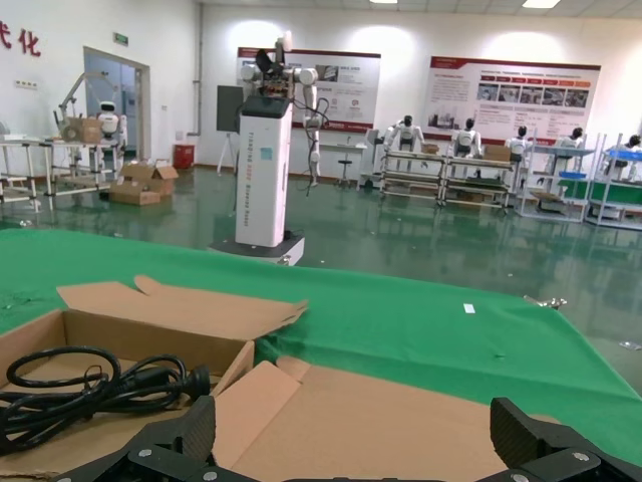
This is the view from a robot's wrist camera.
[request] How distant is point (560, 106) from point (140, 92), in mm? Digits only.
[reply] 6387
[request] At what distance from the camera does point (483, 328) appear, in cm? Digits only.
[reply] 62.3
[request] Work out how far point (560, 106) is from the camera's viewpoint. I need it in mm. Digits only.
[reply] 5753
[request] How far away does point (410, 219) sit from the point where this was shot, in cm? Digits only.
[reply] 487.3
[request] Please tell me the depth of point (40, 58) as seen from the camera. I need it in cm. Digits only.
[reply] 463.0
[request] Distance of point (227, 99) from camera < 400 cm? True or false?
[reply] false
